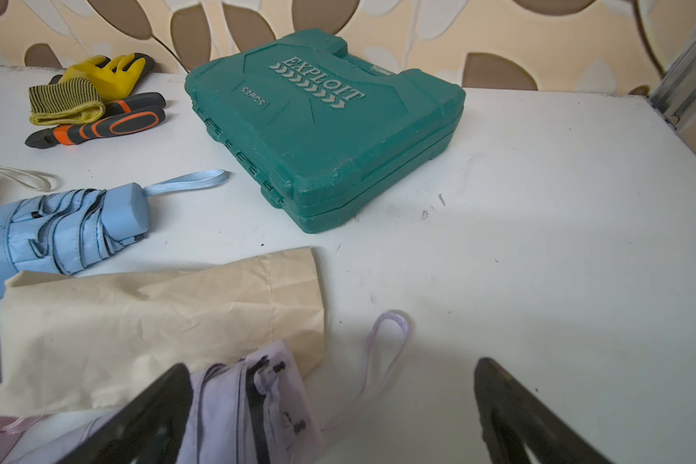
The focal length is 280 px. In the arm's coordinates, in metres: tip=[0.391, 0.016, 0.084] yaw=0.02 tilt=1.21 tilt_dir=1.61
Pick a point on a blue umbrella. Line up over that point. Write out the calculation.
Blue umbrella: pixel (50, 233)
Spot straight below the gripper: (334, 422)
Offset right in the image ≈ -0.207 m
Offset up in the image ≈ 0.105 m
Image right, in the arm's axes = (cos(yaw), sin(yaw)) = (cos(0.02), sin(0.02)) = (1.000, 0.020)
Image up, in the arm's axes = (-sin(yaw), cos(yaw)) = (-0.020, 1.000)
Move = offset right × image right + offset up × image up = -0.207 × (1.000, 0.020) + 0.105 × (-0.020, 1.000) = (-0.209, 0.101) m
New position = tip + move = (0.391, 0.016) + (-0.209, 0.101) = (0.182, 0.117) m
Distance to move = √((-0.209)² + 0.101²) = 0.232 m
Lined up to begin with (within 0.02 m)? 0.232 ≥ 0.02, so no
